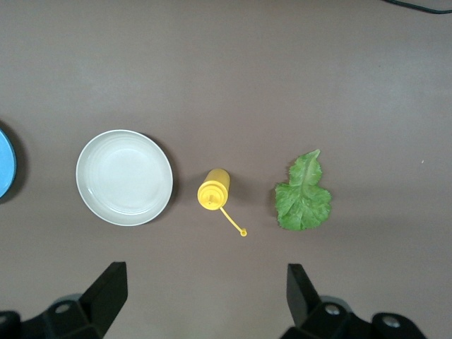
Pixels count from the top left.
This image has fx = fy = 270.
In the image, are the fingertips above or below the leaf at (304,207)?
Below.
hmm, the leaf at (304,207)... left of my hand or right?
Right.
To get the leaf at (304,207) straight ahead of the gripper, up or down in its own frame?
Down.
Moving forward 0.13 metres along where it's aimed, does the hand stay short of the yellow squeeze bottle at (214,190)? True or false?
True.
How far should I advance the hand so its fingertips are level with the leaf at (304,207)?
Approximately 38.0 centimetres.
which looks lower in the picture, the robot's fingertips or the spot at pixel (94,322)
The spot at pixel (94,322).
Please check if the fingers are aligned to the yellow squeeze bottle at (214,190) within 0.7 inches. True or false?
True.
